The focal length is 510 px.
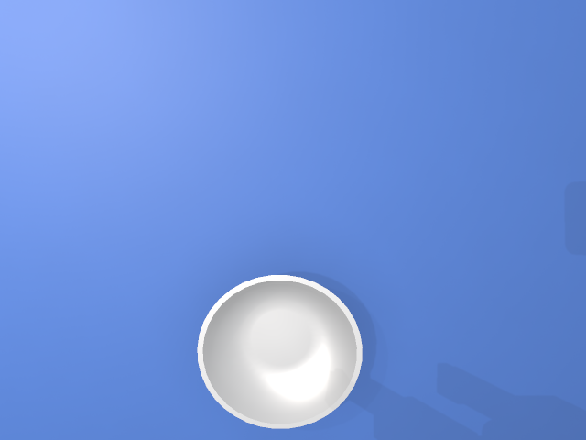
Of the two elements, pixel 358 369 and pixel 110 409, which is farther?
pixel 110 409

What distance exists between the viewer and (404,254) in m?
0.29

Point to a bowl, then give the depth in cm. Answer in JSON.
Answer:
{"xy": [279, 351], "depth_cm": 30.1}

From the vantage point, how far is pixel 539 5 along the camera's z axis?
0.27 m

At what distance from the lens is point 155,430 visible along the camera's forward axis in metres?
0.32

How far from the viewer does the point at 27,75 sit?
27.5 centimetres

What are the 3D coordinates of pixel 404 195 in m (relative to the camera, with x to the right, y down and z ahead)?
(0.063, -0.014, 0.287)

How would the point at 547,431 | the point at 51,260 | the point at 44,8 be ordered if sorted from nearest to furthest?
the point at 44,8 < the point at 51,260 < the point at 547,431

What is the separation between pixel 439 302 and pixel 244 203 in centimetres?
12.9

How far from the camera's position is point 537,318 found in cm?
30.1

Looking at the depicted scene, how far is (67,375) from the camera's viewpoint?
0.31 metres

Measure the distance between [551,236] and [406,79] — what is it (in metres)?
0.12

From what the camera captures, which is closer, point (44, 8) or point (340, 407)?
point (44, 8)

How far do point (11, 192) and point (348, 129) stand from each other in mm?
193

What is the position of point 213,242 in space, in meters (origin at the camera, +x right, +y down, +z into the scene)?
(-0.046, 0.013, 0.293)

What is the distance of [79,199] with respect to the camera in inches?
11.34

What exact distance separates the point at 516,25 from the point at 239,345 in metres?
0.23

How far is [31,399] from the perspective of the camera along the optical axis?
0.31 m
